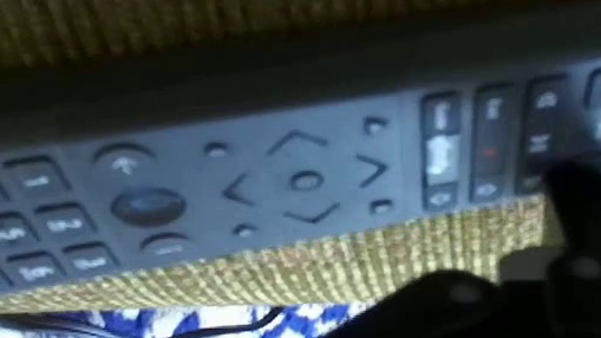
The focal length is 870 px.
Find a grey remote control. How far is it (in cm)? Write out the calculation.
Location: (273, 174)
Edges: (211, 46), (245, 251)
Size in pixels = √((245 - 211)² + (251 - 46)²) = 208 px
Physical size ≈ 3.9 cm
Distance from the camera = focal length × physical size / size in pixels = 870 × 3.9 / 208 = 16.3 cm
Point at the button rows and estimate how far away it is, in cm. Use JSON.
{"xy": [491, 123], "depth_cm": 15.0}
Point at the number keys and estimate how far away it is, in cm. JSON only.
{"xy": [4, 229], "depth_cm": 14.3}
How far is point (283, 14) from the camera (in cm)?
14.8
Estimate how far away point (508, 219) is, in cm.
19.3
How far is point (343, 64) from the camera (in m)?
0.14
